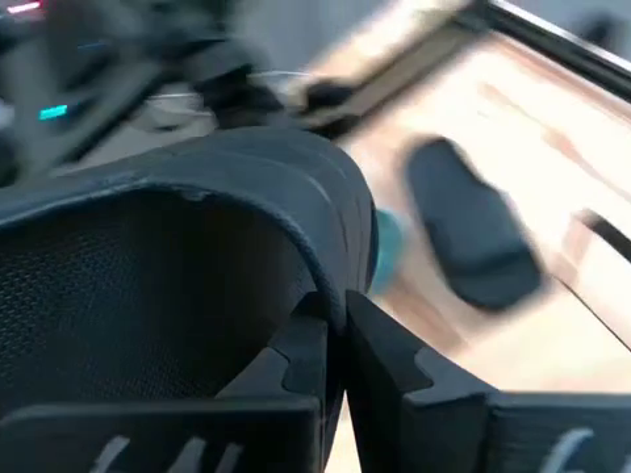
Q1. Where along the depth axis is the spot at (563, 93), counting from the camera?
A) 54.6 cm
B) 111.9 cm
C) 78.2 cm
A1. A

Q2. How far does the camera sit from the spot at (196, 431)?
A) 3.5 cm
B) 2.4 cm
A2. A

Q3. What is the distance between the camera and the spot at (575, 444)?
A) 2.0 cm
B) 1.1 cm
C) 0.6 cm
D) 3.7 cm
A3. D

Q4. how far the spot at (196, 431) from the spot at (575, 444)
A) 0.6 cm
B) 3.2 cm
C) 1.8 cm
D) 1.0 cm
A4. B

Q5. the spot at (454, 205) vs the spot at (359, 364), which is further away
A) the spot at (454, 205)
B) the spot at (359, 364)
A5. A

